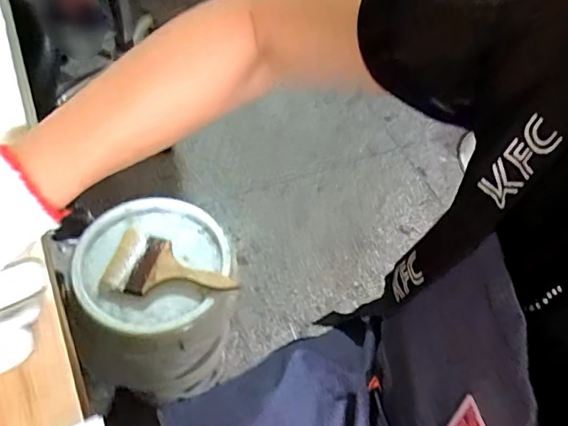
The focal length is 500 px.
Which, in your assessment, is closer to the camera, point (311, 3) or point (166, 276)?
point (311, 3)

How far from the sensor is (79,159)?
32.2 centimetres

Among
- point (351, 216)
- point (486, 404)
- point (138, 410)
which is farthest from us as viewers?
point (351, 216)

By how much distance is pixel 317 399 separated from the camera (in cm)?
46.6

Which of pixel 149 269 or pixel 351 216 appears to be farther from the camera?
pixel 351 216

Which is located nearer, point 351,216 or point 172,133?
point 172,133

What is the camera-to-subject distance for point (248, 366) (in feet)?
3.835

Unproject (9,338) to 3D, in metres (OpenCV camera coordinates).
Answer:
(-0.184, 0.084, 0.337)

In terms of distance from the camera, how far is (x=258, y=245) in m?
1.352

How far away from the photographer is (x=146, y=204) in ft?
2.760

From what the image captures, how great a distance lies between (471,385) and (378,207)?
51.19 inches

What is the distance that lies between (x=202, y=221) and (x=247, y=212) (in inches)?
22.06

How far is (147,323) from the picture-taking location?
0.736 meters

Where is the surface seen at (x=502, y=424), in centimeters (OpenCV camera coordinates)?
(9.8, 9.5, 22.3)

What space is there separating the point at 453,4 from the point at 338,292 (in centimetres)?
111.4

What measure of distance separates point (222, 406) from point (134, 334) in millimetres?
312

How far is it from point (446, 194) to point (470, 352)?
1473 millimetres

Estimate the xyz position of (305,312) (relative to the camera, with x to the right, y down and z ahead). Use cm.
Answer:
(5.5, 25.6, 128.6)

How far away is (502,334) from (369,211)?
1301mm

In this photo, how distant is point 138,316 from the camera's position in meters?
0.741

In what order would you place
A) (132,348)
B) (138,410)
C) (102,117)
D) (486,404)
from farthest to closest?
(138,410), (132,348), (102,117), (486,404)

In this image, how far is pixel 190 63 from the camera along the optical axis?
0.346 meters

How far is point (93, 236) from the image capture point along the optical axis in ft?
2.639
